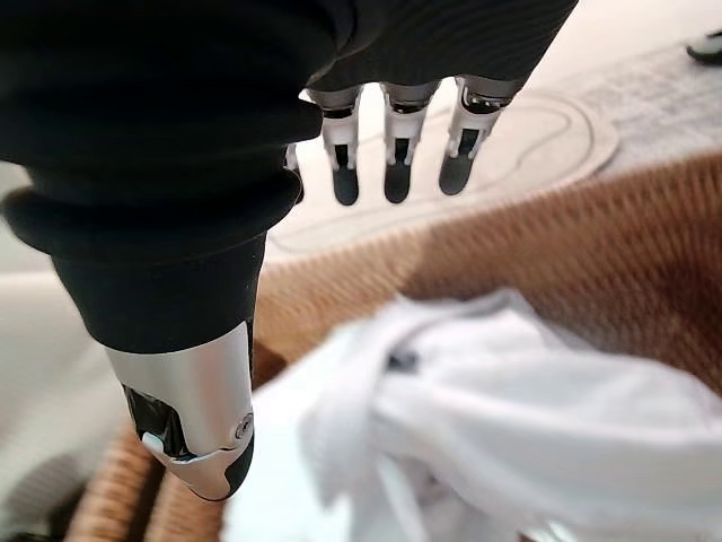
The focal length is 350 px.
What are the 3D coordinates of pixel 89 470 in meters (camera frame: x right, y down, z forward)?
(-0.146, 0.104, 0.201)

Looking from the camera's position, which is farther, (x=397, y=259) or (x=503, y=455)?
(x=397, y=259)

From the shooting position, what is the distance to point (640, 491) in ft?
0.390

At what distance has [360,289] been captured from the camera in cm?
28.1

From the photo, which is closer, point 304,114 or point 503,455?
point 304,114

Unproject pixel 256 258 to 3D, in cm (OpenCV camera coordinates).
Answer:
(-1.7, -0.6, 6.7)

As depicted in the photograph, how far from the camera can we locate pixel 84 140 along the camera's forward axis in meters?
0.042

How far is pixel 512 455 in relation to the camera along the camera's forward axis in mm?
132

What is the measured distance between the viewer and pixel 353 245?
0.848 feet

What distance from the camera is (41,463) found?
0.186 metres

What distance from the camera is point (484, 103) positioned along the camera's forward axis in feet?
0.390

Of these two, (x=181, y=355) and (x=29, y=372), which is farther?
(x=29, y=372)

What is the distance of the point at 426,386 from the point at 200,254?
11.8 centimetres

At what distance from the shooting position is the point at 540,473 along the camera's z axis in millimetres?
129

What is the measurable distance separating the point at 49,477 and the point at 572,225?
1.144 feet

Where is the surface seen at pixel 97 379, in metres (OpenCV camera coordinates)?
(-0.158, 0.059, 0.226)

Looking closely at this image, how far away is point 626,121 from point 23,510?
0.930 metres

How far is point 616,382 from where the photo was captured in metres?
0.135

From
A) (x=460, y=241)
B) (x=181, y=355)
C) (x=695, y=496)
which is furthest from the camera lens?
(x=460, y=241)

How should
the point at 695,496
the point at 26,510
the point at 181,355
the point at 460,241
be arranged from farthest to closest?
the point at 460,241, the point at 26,510, the point at 695,496, the point at 181,355

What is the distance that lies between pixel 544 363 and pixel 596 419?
0.089 ft

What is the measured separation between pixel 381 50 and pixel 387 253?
176 mm

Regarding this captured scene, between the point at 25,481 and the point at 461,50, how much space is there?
26.6 centimetres
